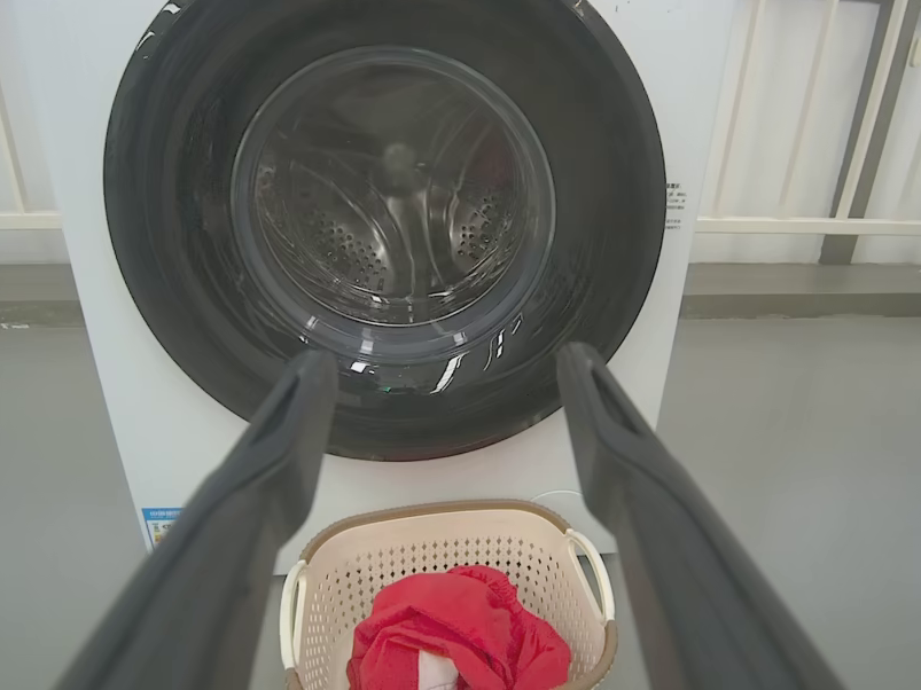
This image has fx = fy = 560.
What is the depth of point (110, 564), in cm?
73.5
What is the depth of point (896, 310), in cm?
159.9
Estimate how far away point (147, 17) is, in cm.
45.0
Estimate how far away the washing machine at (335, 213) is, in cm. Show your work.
Actual size ≈ 60.0 cm
Endpoints: (62, 213), (694, 213)
Apparent size = 694 − 62 = 632 px
Depth = focal length × actual size / apparent size = 560 × 60.0 / 632 = 53.2 cm
